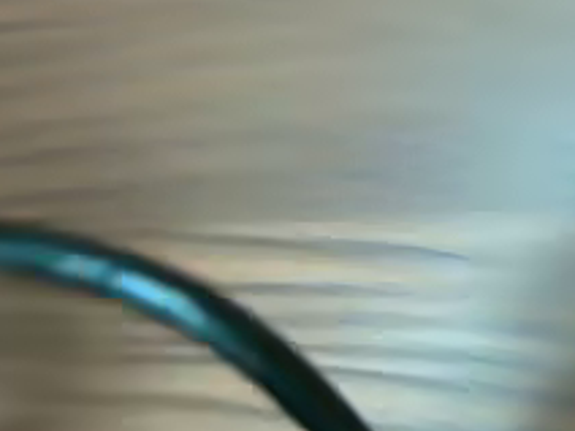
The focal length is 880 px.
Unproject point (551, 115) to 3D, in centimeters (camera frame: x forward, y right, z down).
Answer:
(16.8, 5.2, -2.0)

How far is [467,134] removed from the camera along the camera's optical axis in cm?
17.3

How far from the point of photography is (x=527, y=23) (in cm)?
17.0

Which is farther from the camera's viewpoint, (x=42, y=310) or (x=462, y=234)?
(x=42, y=310)

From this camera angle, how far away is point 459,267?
0.172m

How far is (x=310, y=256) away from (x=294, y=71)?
0.038m

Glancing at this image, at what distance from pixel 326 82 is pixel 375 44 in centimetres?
1.3

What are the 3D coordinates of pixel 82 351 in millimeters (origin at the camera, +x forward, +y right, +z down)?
(198, -42, 29)

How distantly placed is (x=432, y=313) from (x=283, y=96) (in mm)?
54

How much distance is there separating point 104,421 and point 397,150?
0.085m

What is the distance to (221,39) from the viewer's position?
19.2cm

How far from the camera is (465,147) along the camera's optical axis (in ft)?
0.567

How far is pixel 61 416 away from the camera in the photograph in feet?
0.652

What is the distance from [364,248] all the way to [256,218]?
24 millimetres

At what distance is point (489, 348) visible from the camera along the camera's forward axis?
169 millimetres

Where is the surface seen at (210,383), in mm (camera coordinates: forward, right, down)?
(188, -15, 35)

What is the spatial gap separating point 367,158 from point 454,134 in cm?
1.8

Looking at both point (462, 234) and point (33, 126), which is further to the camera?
point (33, 126)

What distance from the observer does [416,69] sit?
0.582 feet

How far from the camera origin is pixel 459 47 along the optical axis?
6.87 inches

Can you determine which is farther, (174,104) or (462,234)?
(174,104)
